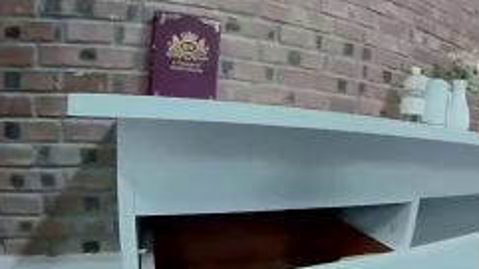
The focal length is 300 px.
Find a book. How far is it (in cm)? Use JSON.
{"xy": [187, 54], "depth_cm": 66.7}
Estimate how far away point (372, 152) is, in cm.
29.2
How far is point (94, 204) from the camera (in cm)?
69.8
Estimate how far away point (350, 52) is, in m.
0.89
